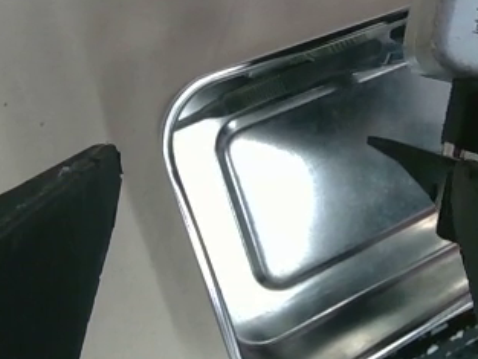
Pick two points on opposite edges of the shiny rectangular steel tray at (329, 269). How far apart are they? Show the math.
Actual span ≈ 15.5 cm
Opposite edges: (282, 52), (383, 354)
Apparent span = √((383 − 282)² + (354 − 52)²) = 318 px
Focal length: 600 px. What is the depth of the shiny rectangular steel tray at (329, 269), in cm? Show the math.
Depth = focal length × actual span / apparent span = 600 × 15.5 / 318 = 29.2 cm
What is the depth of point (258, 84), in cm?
29.9
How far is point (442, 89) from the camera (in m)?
0.34
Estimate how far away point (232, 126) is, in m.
0.29
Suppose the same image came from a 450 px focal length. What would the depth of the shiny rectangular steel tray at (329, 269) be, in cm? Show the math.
Depth = focal length × actual span / apparent span = 450 × 15.5 / 318 = 21.9 cm
